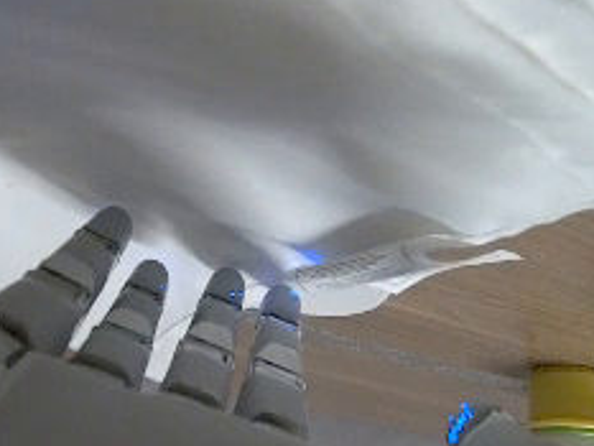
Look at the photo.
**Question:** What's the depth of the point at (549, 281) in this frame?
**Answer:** 0.263 m, roughly.

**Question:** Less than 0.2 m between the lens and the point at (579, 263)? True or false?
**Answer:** False.

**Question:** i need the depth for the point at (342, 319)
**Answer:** 0.335 m, roughly.

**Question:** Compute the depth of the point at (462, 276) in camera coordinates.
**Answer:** Around 0.265 m.

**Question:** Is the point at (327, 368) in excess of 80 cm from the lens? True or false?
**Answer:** False.

